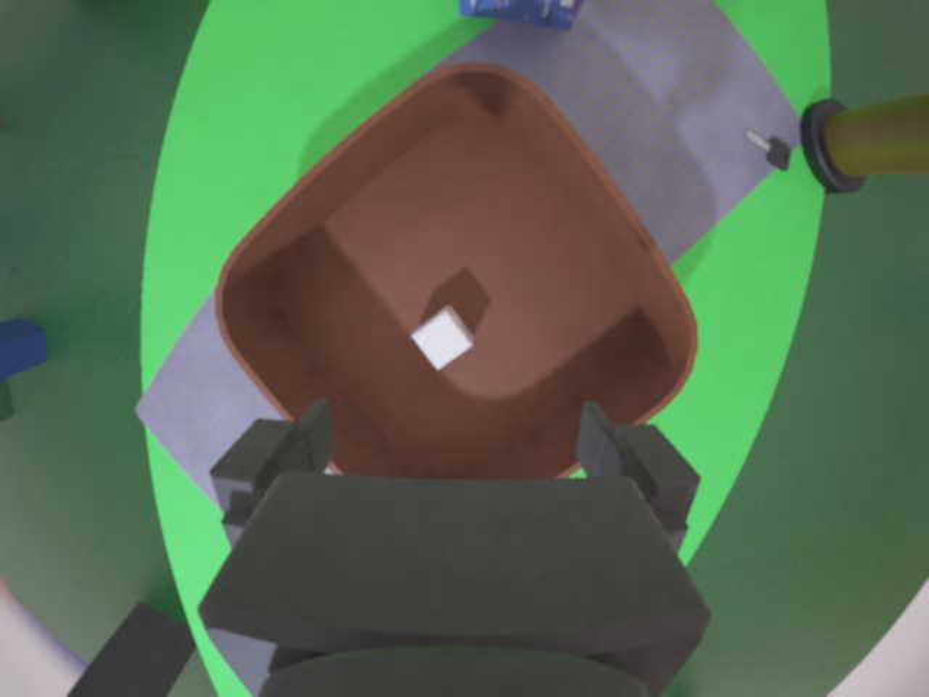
<question>Sideways, where's the bin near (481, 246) compared to the fingertips? Answer in a sentence.</question>
<answer>Seen from the wrist camera, the bin is offset from the fingertips by 1.7 cm right.</answer>
<question>Please estimate the fingertips' distance from the key. Answer in a sentence.</question>
<answer>The straight-line distance between the gripper tips and the key is 33.9 cm.</answer>
<question>To point my fingers straight at the bin, up or down in my image? Answer in a sentence.</question>
<answer>In the camera picture, the jaws need to travel toward the bin by going up.</answer>
<question>Report the horizontal and vertical correction that brings the gripper in line with point (732, 98). Answer in a sentence.</question>
<answer>The planar move that aligns the end effector with point (732, 98) is 22.4 cm right and 19.9 cm up.</answer>
